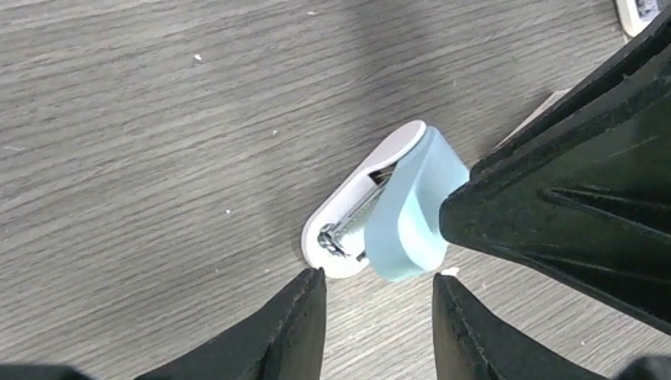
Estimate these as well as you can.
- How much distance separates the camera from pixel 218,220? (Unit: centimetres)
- 19.0 centimetres
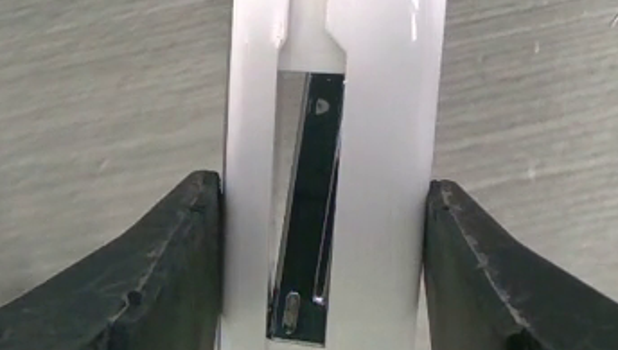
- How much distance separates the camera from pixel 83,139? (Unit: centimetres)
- 25.5 centimetres
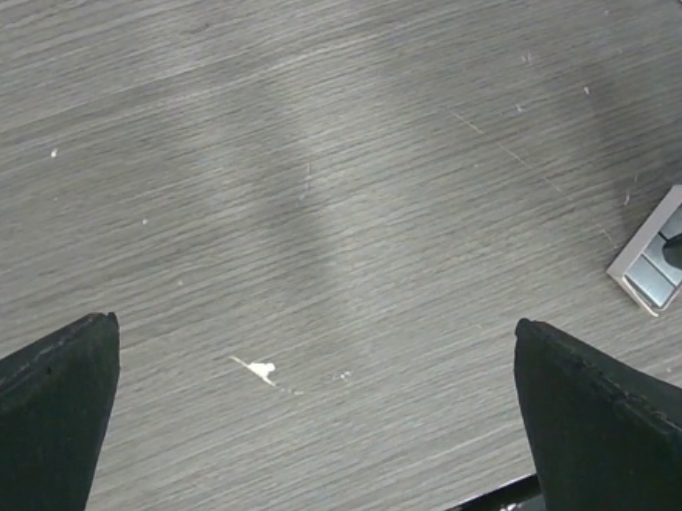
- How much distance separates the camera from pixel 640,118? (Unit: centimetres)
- 32.0 centimetres
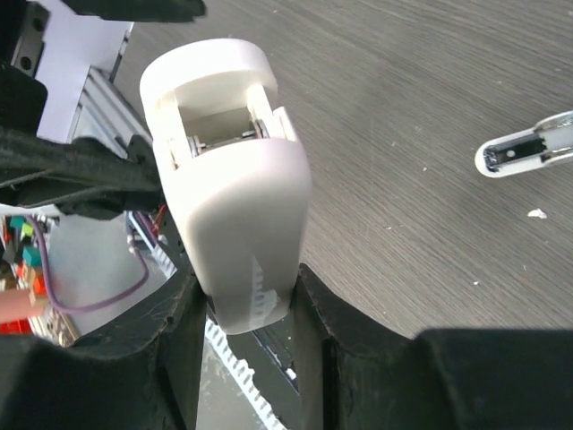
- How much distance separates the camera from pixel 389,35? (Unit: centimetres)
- 33.6 centimetres
